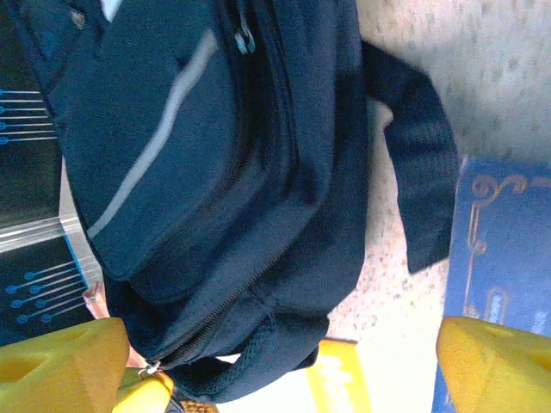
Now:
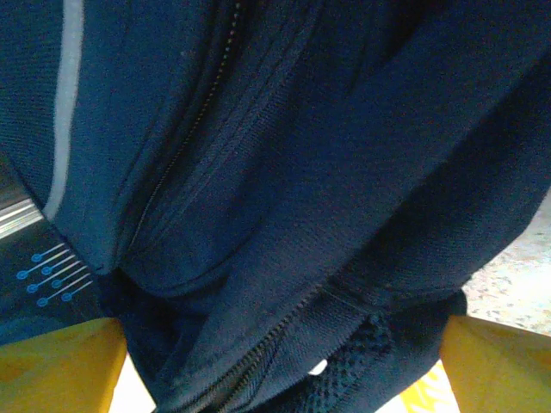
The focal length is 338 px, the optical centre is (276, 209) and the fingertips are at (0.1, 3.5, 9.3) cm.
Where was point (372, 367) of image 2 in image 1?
[267, 339]
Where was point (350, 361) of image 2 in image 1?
[258, 337]
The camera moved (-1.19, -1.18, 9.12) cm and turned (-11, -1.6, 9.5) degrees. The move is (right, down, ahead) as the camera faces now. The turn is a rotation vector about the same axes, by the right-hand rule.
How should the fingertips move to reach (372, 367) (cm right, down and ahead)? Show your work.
Match in image 1: (267, 339)
Lens distortion: small
With the camera's turn undone = (267, 339) rotated by (11, 1.6, -9.5) degrees = (292, 268)
Parallax in y = 268 - 367 = -99 px
Pixels from centre = 268 - 209 = 59 px
Depth = (focal length * move down - pixels from centre * move ahead) / parallax = (338 * (-1.18) - 59 * 9.12) / (-99) = (-398.84 - 538.08) / (-99) = -936.92 / (-99) = 9.5 cm
Right of the camera = (x - centre x) * depth / focal length = (372 - 276) * 9.5 / 338 = 2.7 cm
Down from the camera = (y - centre y) * depth / focal length = (367 - 209) * 9.5 / 338 = 4.4 cm
From the fingertips = (right, down, depth) - fingertips = (2.7, 4.4, 9.5) - (0.1, 3.5, 9.3) = (2.6, 0.9, 0.2) cm
Between the fingers? maybe
